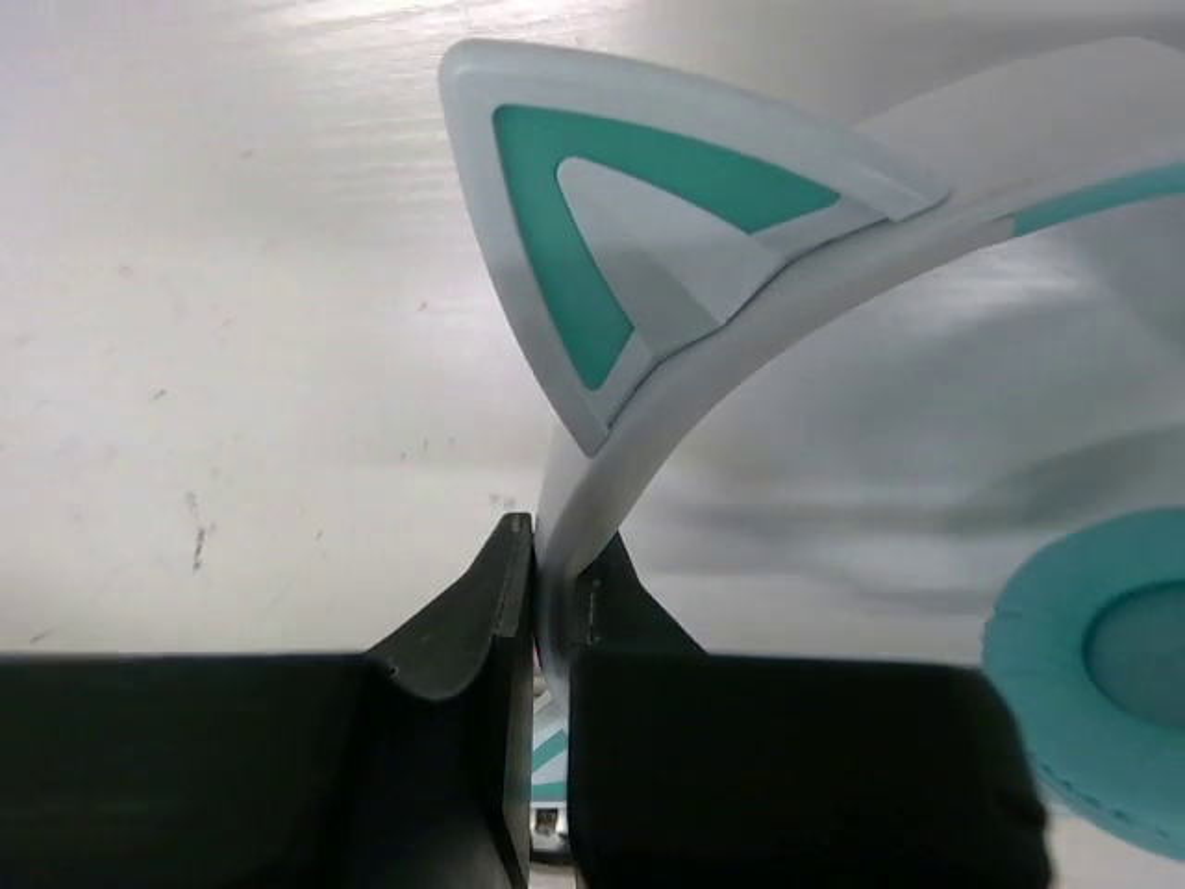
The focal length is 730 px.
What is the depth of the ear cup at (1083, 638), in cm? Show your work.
Physical span: about 6.9 cm
Opposite edges: (1083, 530), (1083, 815)
Apparent span = 815 - 530 = 285 px
Depth = focal length * physical span / apparent span = 730 * 6.9 / 285 = 17.7 cm
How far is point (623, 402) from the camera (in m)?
0.097
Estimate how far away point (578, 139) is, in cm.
7.7
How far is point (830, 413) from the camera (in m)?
0.215
